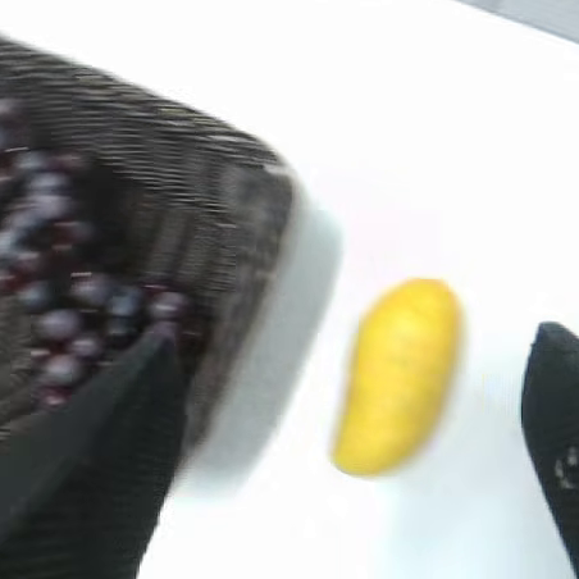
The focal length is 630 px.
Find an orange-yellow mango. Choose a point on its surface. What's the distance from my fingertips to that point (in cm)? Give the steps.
Where the fingertips would meet: at (355, 380), depth ≈ 12.1 cm
Orange-yellow mango: at (400, 372), depth ≈ 34.4 cm
Ahead = object depth − fingertip depth = 34.4 − 12.1 = 22.3 cm
Right of the fingertips ≈ 2.2 cm
Down from the fingertips ≈ 4.2 cm
Straight-line distance = √(ahead² + right² + down²) = √(22.3² + 2.2² + 4.2²) = 22.8 cm
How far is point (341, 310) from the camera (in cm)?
39.8
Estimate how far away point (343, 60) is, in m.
0.41
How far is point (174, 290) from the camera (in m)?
0.40
